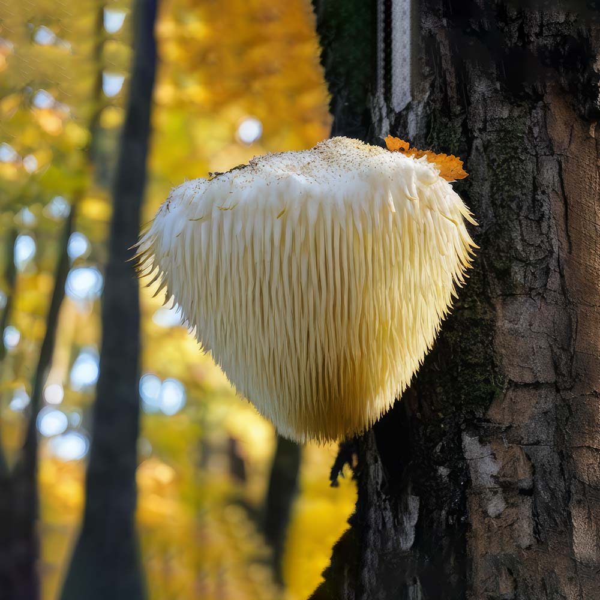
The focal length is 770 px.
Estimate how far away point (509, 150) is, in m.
0.497
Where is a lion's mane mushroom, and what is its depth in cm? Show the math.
Pixel: (313, 276)
Edge pixels: (143, 272), (462, 276)
Apparent span = sqrt((462 - 143)^2 + (276 - 272)^2) = 319 px
Physical span: about 17.3 cm
Distance = focal length * physical span / apparent span = 770 * 17.3 / 319 = 41.8 cm
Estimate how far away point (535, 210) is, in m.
0.491
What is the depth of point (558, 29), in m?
0.501
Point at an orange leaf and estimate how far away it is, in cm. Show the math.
Pixel: (440, 160)
Edge pixels: (385, 139), (467, 174)
Apparent span = sqrt((467 - 385)^2 + (174 - 139)^2) = 89 px
Physical span: about 5.2 cm
Distance = focal length * physical span / apparent span = 770 * 5.2 / 89 = 45.0 cm
